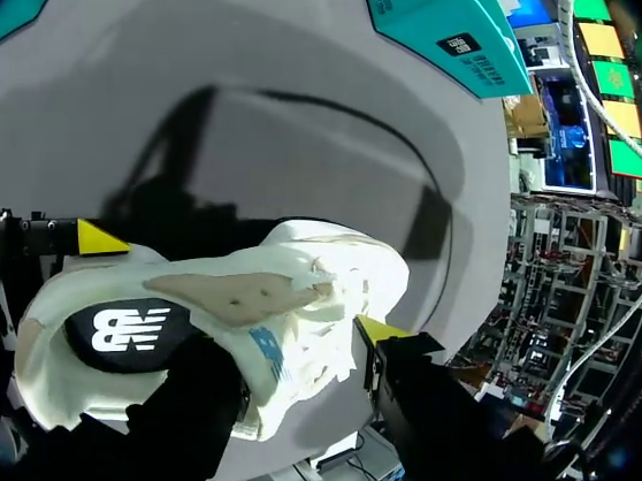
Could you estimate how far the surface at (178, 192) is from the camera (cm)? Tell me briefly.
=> The depth at the surface at (178, 192) is 14.9 cm.
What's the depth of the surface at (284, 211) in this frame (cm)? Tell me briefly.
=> The surface at (284, 211) is at a depth of 19.7 cm.
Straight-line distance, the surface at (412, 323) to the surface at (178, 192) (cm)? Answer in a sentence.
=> The distance separating the surface at (412, 323) and the surface at (178, 192) is roughly 34.3 cm.
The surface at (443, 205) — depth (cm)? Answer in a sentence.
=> The estimated depth of the surface at (443, 205) from the camera is 33.3 cm.
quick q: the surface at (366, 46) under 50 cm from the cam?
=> yes
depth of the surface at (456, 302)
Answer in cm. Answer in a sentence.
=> The surface at (456, 302) lies at roughly 42.3 cm from the camera.
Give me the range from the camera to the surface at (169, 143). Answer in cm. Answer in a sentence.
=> The distance from the camera to the surface at (169, 143) is 13.8 cm.
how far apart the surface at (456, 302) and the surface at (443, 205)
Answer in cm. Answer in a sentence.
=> The direct distance between the surface at (456, 302) and the surface at (443, 205) works out to 21.5 cm.
